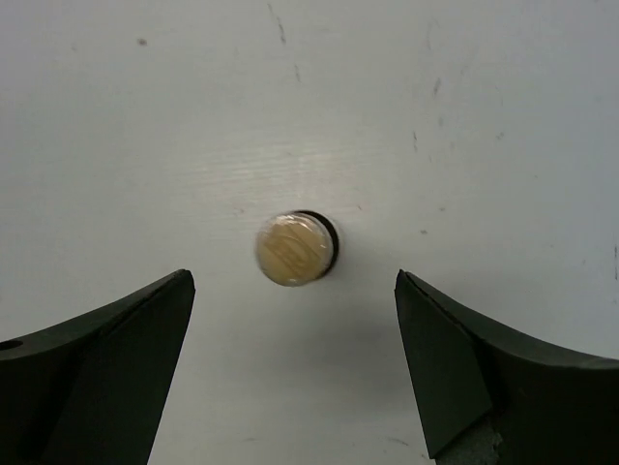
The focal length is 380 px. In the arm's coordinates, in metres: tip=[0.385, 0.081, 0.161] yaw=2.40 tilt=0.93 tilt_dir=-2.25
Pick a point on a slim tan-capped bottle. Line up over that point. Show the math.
Slim tan-capped bottle: at (295, 248)
Where the gripper would land: (294, 280)
Offset right in the image ~ 0.001 m
Offset up in the image ~ 0.012 m
Image right, in the arm's axes = (cos(yaw), sin(yaw)) = (cos(2.40), sin(2.40)) = (-0.737, 0.675)
Image up, in the arm's axes = (-sin(yaw), cos(yaw)) = (-0.675, -0.737)
Move = offset right * image right + offset up * image up = 0.001 * (-0.737, 0.675) + 0.012 * (-0.675, -0.737) = (-0.009, -0.008) m
Target = tip + move = (0.385, 0.081) + (-0.009, -0.008) = (0.376, 0.073) m
Distance to move = sqrt((-0.009)**2 + (-0.008)**2) = 0.012 m
Lined up already (within 0.02 m)? 0.012 < 0.02, so yes
